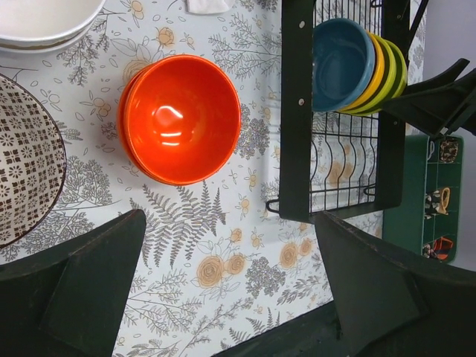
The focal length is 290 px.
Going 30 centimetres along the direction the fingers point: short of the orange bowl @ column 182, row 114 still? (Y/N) N
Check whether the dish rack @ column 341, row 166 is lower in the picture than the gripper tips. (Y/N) N
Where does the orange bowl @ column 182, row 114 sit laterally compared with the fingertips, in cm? left 4.8
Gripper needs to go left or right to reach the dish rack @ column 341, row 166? right
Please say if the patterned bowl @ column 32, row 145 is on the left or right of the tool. left
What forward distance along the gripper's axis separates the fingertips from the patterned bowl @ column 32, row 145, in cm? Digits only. 7.2
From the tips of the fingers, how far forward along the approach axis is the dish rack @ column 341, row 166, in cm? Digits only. 27.6
